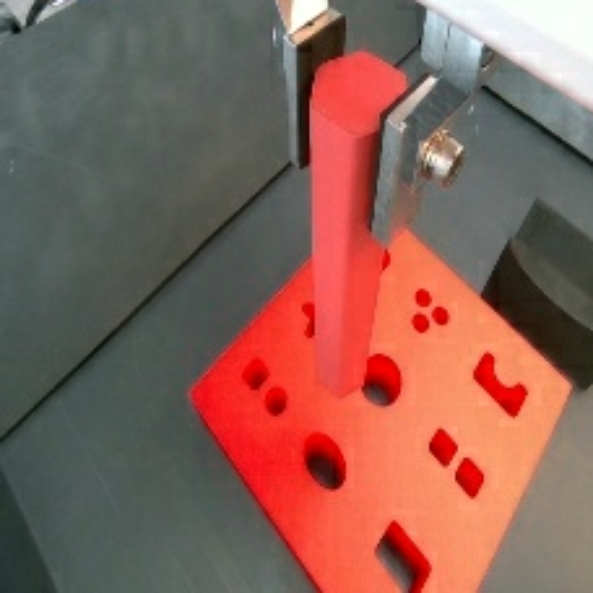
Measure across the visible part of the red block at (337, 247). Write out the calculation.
Actual size ≈ 15.6 cm
Edges: (320, 381), (363, 53)
Size in the image = √((363 − 320)² + (381 − 53)²) = 331 px
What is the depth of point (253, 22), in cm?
46.4
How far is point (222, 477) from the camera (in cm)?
35.0
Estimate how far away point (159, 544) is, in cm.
32.6
